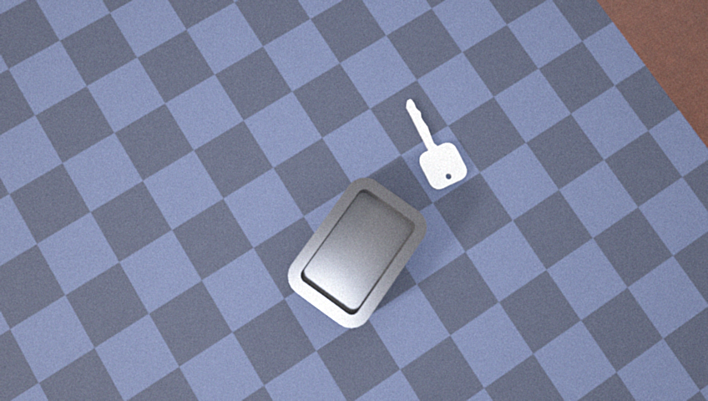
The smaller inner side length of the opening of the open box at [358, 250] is 0.037 meters.
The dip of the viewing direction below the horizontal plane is 82°.
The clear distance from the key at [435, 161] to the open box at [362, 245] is 0.020 meters.
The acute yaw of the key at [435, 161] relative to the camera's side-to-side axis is 64°.
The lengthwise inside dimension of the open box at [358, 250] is 0.061 meters.
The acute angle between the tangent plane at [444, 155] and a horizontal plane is 0°.
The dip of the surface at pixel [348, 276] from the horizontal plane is 0°.
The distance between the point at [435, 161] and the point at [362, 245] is 0.067 meters.
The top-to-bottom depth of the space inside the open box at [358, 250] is 0.014 meters.
